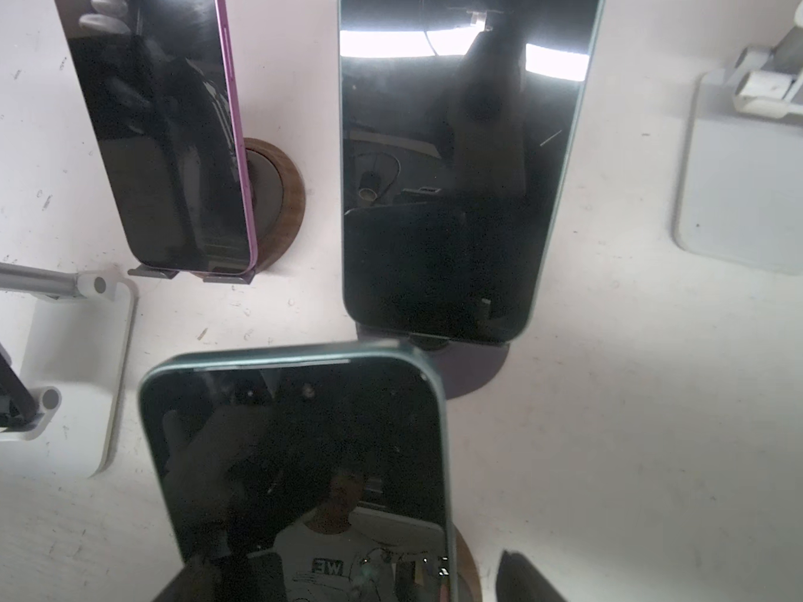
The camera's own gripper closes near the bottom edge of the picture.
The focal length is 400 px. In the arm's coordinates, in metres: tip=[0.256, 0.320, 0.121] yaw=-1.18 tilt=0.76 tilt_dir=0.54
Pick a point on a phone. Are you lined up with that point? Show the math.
Phone: pixel (304, 489)
Where the gripper would land if lowered straight down: (360, 574)
Gap right in the picture ≈ -0.011 m
Gap up in the picture ≈ 0.018 m
Picture right, in the arm's axes = (cos(yaw), sin(yaw)) = (cos(-1.18), sin(-1.18)) = (0.381, -0.925)
Picture up, in the arm's axes = (-sin(yaw), cos(yaw)) = (0.925, 0.381)
Move = gap right × picture right + gap up × picture up = -0.011 × (0.381, -0.925) + 0.018 × (0.925, 0.381) = (0.012, 0.017) m
Target = tip + move = (0.256, 0.320) + (0.012, 0.017) = (0.268, 0.337) m
Length of the move = √(0.012² + 0.017²) = 0.021 m
Lined up (within 0.02 m)? 0.021 ≥ 0.02, so no
